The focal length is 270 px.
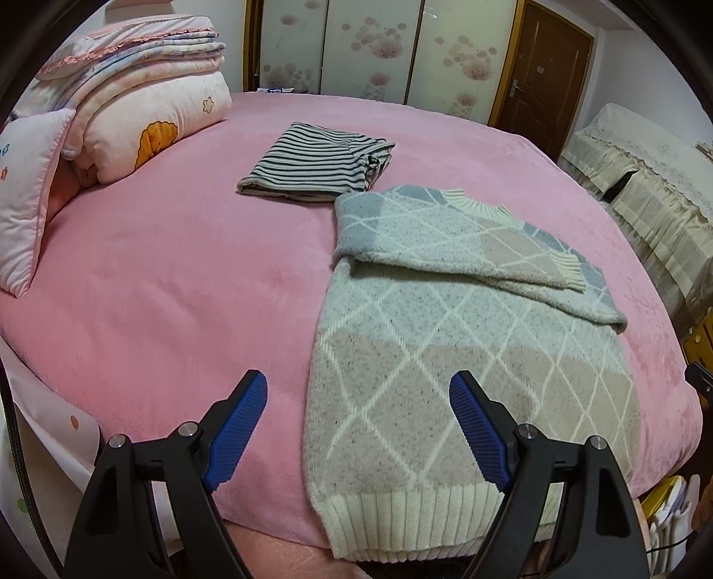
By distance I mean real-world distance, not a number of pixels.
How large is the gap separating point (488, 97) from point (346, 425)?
8.038 ft

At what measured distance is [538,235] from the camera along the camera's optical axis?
0.42 meters

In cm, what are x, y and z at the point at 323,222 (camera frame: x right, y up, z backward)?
(-4.5, 11.4, -38.0)

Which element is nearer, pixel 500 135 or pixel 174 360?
pixel 174 360

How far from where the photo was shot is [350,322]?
0.25 meters

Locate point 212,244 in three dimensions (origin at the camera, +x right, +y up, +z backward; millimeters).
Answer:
(-188, 77, -322)

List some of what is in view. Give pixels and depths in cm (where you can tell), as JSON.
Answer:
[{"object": "stacked quilts", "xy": [147, 98]}, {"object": "pink bed", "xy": [178, 276], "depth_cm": 27.6}, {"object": "folded striped garment", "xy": [316, 164], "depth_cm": 44.6}]

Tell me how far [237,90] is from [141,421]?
2577 mm

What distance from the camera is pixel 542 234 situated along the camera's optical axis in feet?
1.39

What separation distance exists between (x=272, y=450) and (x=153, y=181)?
61.3 cm

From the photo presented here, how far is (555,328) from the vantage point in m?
0.28

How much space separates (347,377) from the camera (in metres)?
0.22

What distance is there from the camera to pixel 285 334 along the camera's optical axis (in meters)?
0.25

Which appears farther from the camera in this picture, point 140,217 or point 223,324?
point 140,217

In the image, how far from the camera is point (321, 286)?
293mm

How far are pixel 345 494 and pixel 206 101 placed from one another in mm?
1073

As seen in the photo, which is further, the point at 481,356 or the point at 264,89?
the point at 264,89

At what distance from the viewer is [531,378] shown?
0.23 m
